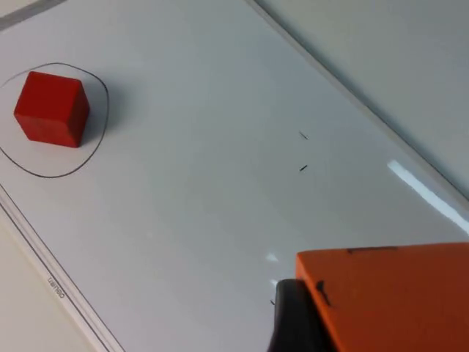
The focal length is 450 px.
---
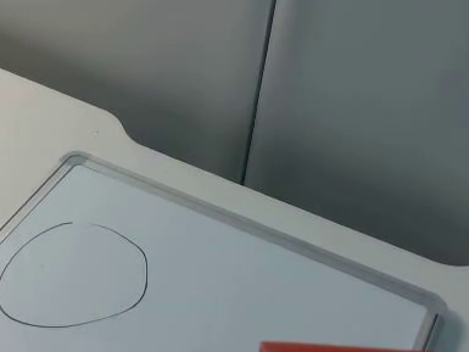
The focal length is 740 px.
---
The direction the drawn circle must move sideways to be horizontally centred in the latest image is right.
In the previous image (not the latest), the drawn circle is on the left.
